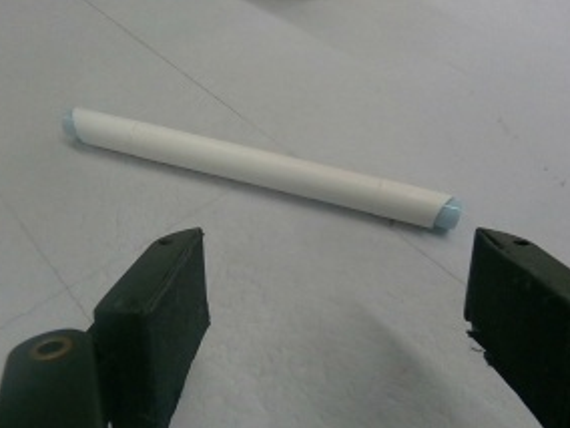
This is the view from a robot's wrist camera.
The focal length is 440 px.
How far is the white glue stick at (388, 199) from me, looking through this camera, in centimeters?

The depth of the white glue stick at (388, 199) is 14.8 centimeters.

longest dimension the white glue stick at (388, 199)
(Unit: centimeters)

Based on the photo, the length of the white glue stick at (388, 199) is estimated at 14.5 centimeters.

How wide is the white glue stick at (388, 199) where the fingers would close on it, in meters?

The span of the white glue stick at (388, 199) from edge to edge is 0.012 meters.

